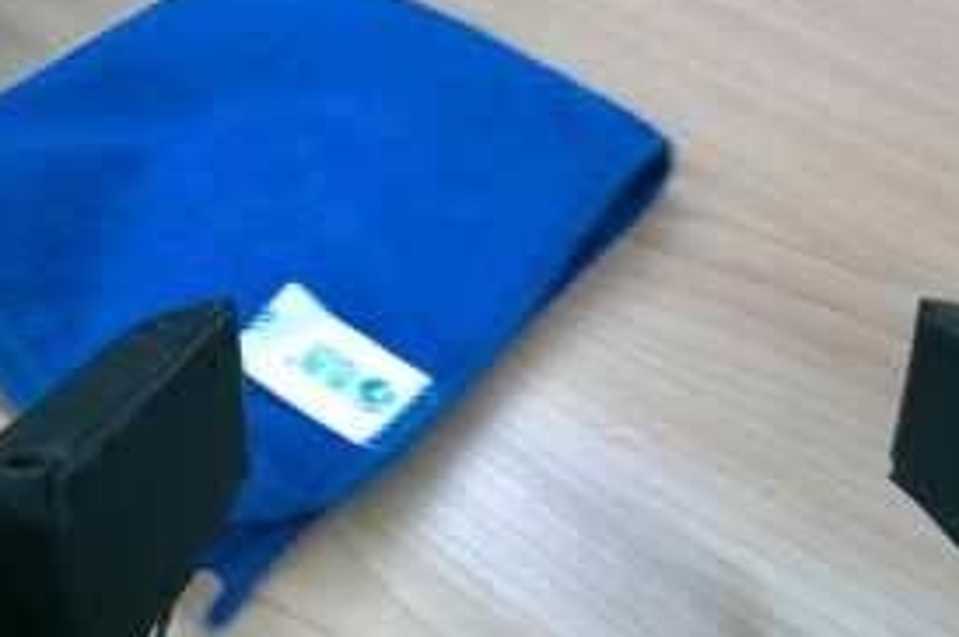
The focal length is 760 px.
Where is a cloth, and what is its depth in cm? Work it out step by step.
Position in the image: (257, 162)
Edge pixels: (20, 409), (434, 11)
Size in the image = √((434 − 20)² + (409 − 11)²) = 574 px
Physical size ≈ 14.6 cm
Depth = focal length × physical size / size in the image = 760 × 14.6 / 574 = 19.3 cm
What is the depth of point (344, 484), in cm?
13.8
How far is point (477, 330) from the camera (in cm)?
16.4
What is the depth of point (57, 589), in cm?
6.1
